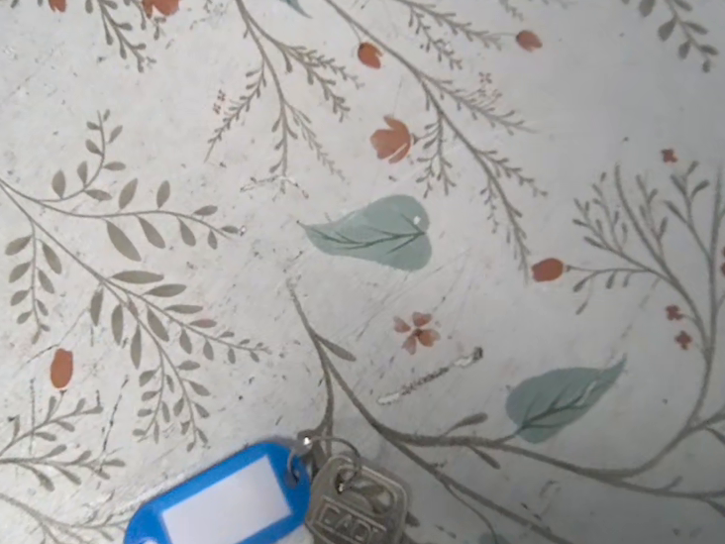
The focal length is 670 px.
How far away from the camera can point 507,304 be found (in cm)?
17.7

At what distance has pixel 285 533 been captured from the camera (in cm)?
15.7

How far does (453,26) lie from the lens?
0.19m

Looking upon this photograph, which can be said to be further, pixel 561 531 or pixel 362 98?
pixel 362 98

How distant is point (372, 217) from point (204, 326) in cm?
5.2

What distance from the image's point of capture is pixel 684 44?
196mm

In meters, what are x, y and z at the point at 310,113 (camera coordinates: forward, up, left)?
(0.186, 0.041, 0.016)

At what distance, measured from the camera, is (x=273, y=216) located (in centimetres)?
17.9

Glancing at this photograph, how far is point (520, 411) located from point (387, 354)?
3.6 centimetres

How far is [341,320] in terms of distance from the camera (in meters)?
0.17

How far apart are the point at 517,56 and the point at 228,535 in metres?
0.14

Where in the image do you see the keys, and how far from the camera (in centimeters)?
(348, 530), 16.0 centimeters

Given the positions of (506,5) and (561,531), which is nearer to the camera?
(561,531)

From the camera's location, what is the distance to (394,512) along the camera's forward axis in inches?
6.40

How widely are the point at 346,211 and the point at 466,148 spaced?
0.121 ft

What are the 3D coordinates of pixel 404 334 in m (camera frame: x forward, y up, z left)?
(0.174, -0.015, -0.010)

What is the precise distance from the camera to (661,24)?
7.77 inches
